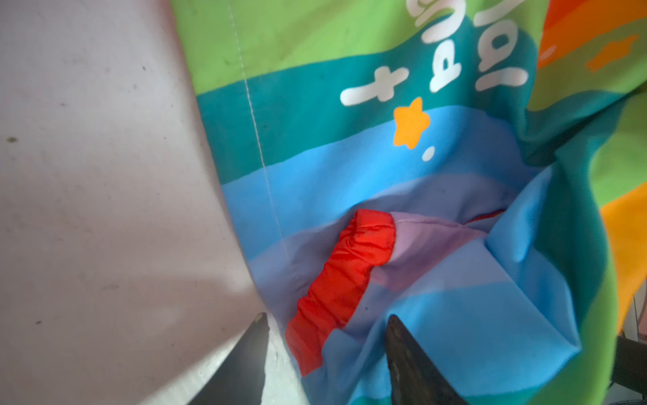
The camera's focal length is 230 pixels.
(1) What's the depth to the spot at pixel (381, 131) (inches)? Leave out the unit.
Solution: 4.4
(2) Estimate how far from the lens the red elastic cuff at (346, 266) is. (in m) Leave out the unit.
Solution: 0.108
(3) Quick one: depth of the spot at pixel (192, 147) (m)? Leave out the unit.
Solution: 0.093
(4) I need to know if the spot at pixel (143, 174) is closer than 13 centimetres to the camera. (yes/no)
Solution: Yes.
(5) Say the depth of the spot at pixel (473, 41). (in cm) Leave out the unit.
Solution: 11.7
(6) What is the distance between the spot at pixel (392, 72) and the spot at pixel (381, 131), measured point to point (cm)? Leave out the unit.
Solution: 2.5
